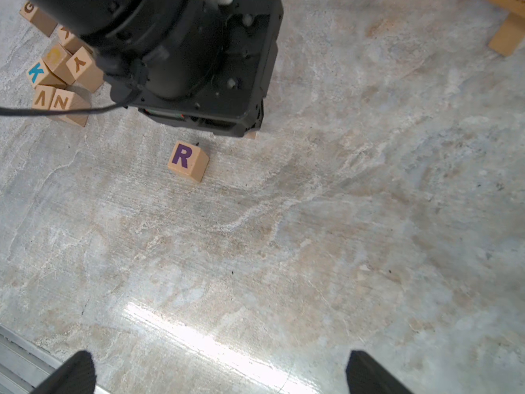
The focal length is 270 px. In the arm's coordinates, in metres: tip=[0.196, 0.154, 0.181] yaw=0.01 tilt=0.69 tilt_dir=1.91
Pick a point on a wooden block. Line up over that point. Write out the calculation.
Wooden block: pixel (187, 162)
Spot straight below the gripper: (272, 302)
Error right in the image ~ -0.078 m
Error up in the image ~ 0.128 m
Image right, in the arm's axes = (cos(yaw), sin(yaw)) = (cos(0.01), sin(0.01)) = (1.000, 0.010)
Image up, in the arm's axes = (-sin(yaw), cos(yaw)) = (-0.010, 1.000)
Move = error right * image right + error up * image up = -0.078 * (1.000, 0.010) + 0.128 * (-0.010, 1.000) = (-0.079, 0.127) m
New position = tip + move = (0.196, 0.154) + (-0.079, 0.127) = (0.117, 0.281) m
Distance to move = sqrt((-0.079)**2 + 0.127**2) = 0.150 m
Lined up already (within 0.02 m)? 0.150 >= 0.02, so no
